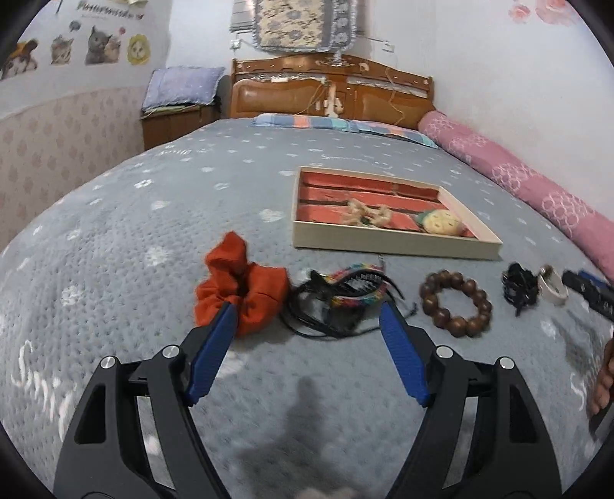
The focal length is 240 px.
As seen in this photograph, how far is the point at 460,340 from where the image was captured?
18.0cm

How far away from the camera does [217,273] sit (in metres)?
0.19

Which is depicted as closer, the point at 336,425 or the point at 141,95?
the point at 336,425

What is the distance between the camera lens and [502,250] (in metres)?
0.33

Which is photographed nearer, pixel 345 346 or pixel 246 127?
pixel 345 346

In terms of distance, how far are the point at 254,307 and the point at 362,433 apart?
12.0 cm

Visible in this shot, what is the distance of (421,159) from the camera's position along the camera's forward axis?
93.6cm

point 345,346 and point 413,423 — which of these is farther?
point 345,346

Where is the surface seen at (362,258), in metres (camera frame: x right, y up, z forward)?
(0.067, -0.017, 0.280)

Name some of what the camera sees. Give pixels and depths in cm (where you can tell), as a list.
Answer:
- orange scrunchie [240,290]: 19.0 cm
- black hair clip [518,286]
- wooden bead bracelet [455,303]
- grey bedspread [154,215]: 31.9 cm

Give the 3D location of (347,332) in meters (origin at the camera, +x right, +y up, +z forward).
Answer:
(0.034, -0.074, 0.188)

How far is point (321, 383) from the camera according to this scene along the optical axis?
0.490ft

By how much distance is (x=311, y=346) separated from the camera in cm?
17.7

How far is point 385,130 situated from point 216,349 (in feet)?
5.62

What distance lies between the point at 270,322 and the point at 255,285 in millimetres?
39

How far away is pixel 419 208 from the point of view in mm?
432

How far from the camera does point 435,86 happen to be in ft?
5.19

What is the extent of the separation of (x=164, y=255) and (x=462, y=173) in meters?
1.07
